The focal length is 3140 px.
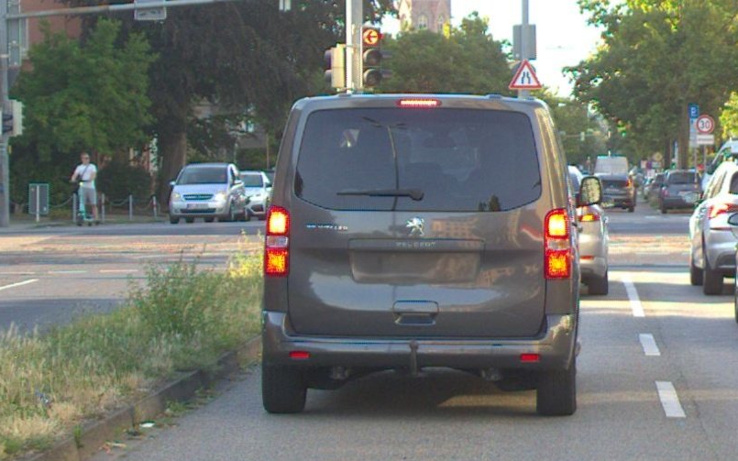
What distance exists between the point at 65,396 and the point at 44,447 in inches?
97.9

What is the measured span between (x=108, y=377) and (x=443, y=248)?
224cm

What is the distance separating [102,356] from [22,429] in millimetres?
4261

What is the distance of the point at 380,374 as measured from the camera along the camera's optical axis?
60.9ft

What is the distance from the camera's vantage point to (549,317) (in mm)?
17677

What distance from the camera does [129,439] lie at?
16.4 meters

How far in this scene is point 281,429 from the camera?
17.7 meters

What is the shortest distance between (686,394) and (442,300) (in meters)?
2.95

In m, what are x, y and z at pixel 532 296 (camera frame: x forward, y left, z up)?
(17.70, -0.92, -0.37)

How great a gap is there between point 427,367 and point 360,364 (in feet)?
1.44

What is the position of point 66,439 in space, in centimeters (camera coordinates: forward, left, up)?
(1507, 144, -99)

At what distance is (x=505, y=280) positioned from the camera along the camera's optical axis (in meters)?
17.7

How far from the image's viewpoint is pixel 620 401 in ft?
64.5

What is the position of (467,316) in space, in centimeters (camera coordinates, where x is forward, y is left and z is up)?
(1772, -55, -48)

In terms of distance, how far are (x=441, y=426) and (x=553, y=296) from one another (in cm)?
97

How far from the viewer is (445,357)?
17.4 metres

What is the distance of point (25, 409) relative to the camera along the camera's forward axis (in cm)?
1647

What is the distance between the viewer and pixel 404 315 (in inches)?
699
